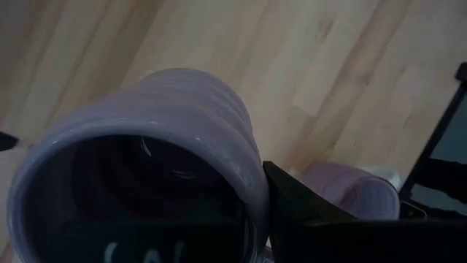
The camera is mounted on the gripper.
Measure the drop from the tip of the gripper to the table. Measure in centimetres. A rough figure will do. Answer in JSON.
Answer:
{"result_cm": 21}
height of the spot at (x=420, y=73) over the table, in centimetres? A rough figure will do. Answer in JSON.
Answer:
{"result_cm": 0}
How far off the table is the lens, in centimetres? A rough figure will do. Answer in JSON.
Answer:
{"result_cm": 31}
